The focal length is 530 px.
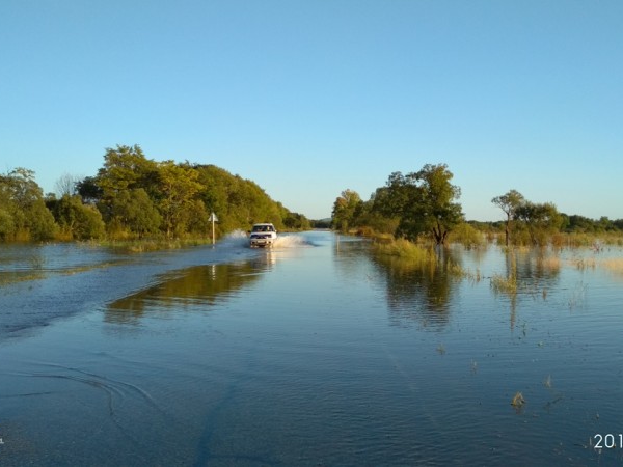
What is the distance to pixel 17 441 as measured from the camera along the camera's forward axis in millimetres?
5714

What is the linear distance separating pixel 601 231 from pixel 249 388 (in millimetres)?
68076

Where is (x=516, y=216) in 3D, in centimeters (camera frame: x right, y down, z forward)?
(1876, -157, 4684)

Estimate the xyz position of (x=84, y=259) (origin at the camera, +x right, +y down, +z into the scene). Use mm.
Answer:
(-12932, 1518, 31149)

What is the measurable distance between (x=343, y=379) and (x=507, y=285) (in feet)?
37.2

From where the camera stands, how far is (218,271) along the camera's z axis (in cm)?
2568

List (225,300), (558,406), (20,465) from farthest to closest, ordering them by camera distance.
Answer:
1. (225,300)
2. (558,406)
3. (20,465)

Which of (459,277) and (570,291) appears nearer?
(570,291)

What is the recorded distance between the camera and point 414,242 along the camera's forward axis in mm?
44714

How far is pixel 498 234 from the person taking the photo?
61.9 m

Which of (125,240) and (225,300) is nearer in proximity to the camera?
(225,300)

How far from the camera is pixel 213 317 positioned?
13214mm

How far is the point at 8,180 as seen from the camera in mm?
54710

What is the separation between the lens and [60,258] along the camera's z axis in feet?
104

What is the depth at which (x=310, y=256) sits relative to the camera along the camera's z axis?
3792cm

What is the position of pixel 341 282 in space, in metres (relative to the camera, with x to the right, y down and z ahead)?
(1.19, 1.96, 20.87)

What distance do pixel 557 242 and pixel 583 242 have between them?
5587 mm

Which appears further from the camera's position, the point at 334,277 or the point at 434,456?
the point at 334,277

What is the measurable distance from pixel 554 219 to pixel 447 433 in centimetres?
4464

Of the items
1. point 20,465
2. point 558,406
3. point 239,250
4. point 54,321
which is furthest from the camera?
point 239,250

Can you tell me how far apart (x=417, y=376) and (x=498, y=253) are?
3252 cm

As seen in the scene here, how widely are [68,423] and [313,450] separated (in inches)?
114

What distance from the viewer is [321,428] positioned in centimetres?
598
